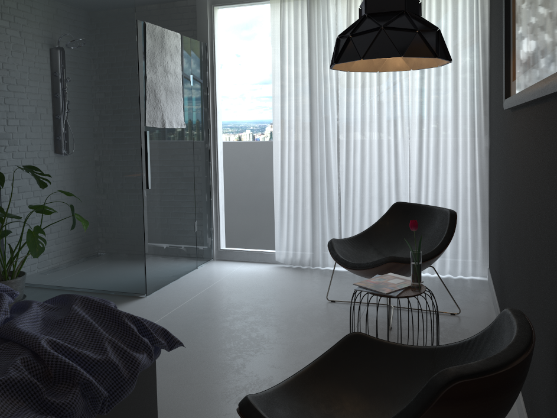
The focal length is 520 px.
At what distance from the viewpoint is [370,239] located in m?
3.97

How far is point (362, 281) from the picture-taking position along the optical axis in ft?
9.17

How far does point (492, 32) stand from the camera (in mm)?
3807

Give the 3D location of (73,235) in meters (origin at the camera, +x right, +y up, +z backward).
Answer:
(-1.64, -0.21, -4.22)

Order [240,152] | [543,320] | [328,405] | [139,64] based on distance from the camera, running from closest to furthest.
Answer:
[543,320], [328,405], [139,64], [240,152]

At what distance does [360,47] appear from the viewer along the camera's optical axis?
237 cm

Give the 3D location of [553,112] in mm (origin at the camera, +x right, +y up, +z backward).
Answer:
(808, 284, -1512)

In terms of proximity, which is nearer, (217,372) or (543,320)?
(543,320)

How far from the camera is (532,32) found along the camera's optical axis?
1.84 metres

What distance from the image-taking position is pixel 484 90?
4138mm

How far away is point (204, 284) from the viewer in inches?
173

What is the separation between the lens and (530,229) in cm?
200

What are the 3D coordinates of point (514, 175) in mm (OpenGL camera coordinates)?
(1138, 163, -2516)

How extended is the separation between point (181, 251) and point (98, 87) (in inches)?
60.6

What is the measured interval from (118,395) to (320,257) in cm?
316

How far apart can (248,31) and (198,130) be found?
1.06 m

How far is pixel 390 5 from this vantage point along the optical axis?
241 centimetres

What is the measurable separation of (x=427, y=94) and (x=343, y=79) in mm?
732

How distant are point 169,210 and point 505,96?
9.07 feet

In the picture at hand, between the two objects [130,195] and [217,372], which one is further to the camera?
[130,195]

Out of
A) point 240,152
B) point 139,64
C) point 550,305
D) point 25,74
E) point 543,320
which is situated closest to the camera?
point 550,305

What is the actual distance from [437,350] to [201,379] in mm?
1321

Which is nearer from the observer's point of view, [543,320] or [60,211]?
[543,320]
